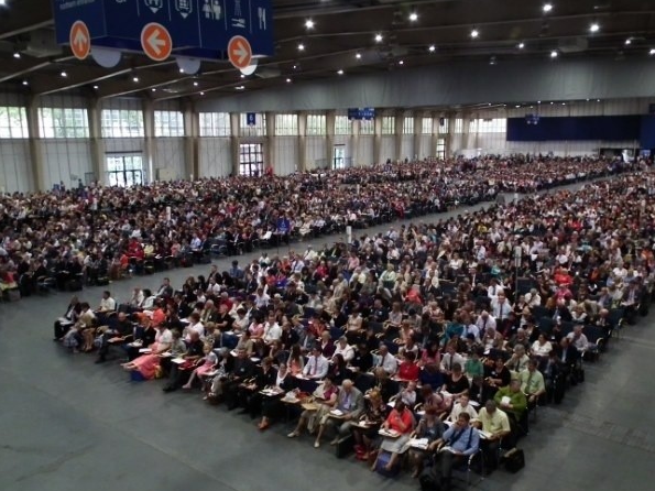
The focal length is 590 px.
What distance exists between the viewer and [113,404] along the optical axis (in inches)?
422

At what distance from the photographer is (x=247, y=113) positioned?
51.1 m

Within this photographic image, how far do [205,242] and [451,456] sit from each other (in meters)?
17.3

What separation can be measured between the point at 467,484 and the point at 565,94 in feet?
108

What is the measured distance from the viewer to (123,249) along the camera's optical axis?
71.5ft

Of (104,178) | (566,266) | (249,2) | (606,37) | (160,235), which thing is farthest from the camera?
(104,178)

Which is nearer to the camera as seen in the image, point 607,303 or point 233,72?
point 607,303

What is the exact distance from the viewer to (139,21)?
8.28m

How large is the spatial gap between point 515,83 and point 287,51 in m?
15.0

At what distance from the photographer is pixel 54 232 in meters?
24.2

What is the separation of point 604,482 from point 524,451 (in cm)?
123

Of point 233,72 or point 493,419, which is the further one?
point 233,72

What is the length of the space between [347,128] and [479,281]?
49.7 m

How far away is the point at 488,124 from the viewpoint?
251ft

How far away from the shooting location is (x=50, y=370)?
12.4m

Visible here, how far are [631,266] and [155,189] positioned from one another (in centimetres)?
2967

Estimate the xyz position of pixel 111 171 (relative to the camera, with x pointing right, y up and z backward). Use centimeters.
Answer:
(-1723, 593, -4768)

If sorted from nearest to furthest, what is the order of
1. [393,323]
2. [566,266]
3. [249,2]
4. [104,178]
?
[249,2] → [393,323] → [566,266] → [104,178]

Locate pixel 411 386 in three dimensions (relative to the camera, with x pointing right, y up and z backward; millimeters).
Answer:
(1319, -2227, -9149)

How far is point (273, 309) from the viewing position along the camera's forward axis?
1373 centimetres

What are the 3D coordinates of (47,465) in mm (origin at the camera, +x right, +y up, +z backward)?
(-4054, -3191, -8610)

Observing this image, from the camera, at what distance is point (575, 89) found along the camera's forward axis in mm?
35532
